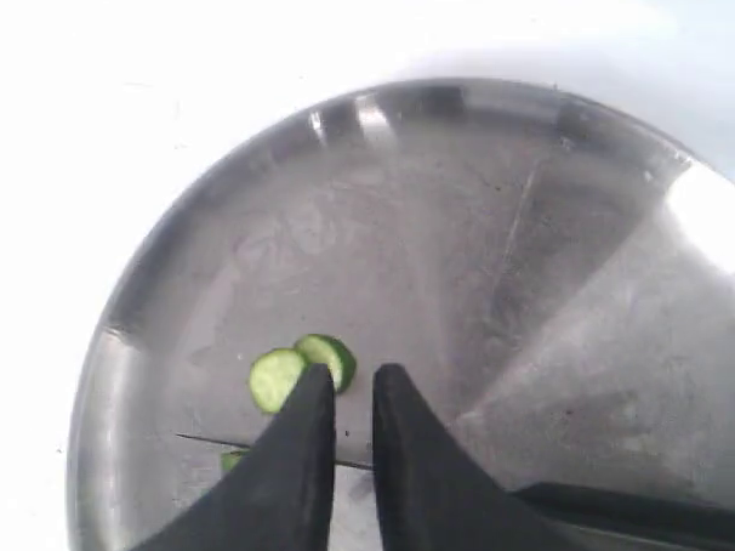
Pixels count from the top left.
<question>how far forward must the claw go to be level with the vegetable at (x=324, y=348)
In cm, please.</question>
<answer>8.7 centimeters</answer>
<question>L/R offset to the vegetable at (x=324, y=348) from the tips, in cm?</question>
<answer>0.9 centimeters left</answer>
